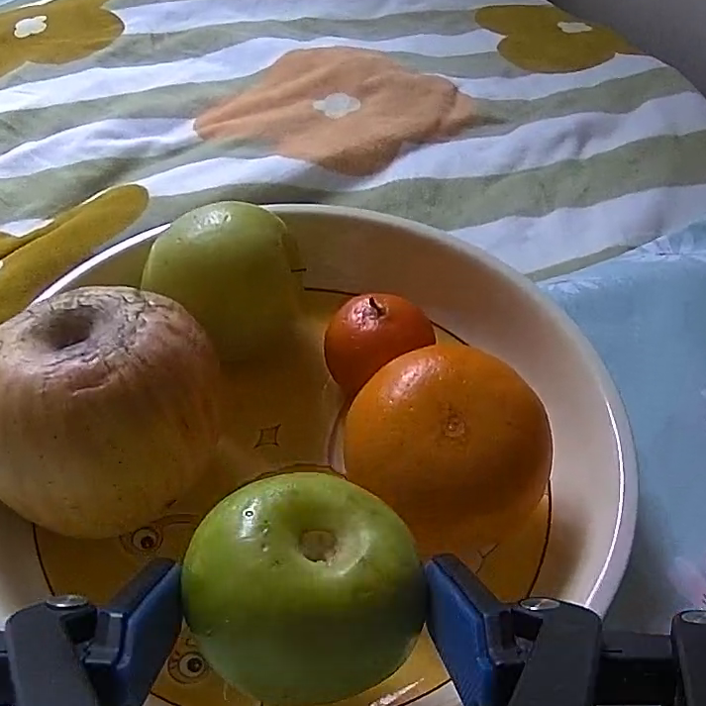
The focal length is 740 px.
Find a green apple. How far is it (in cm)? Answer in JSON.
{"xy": [304, 590], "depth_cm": 13.0}
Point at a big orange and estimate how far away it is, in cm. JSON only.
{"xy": [448, 438], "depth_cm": 18.7}
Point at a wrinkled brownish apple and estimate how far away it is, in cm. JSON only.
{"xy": [91, 408], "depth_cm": 17.3}
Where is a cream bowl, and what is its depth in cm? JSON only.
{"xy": [599, 413], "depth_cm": 21.5}
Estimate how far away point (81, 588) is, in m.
0.202
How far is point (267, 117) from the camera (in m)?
0.723
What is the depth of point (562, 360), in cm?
23.2
